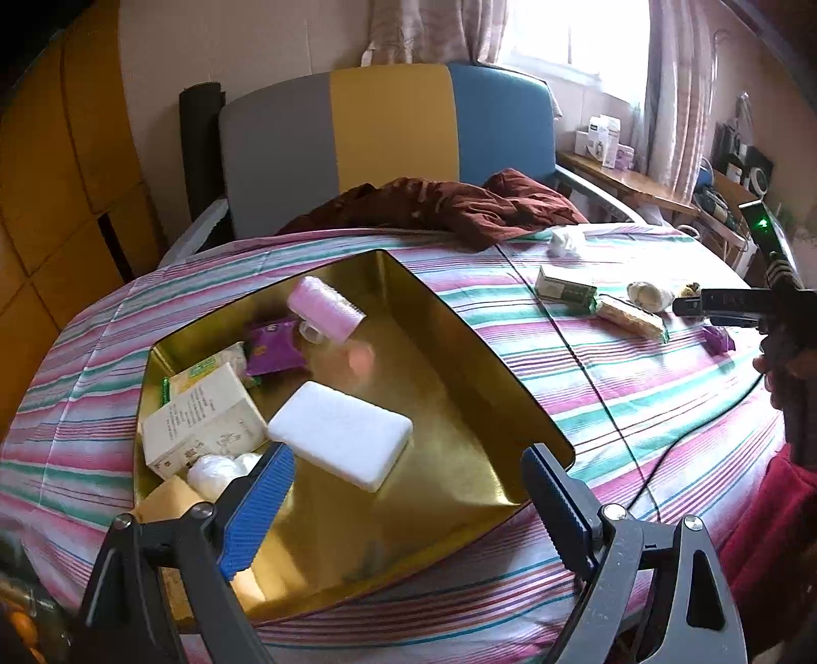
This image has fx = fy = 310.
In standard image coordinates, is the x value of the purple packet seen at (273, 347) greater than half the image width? No.
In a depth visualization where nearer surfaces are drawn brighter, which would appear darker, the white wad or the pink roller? The pink roller.
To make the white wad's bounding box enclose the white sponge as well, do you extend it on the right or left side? Right.
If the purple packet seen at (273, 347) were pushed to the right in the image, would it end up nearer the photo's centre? Yes.
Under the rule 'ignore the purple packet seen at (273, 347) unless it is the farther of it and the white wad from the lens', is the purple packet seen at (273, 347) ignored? No.
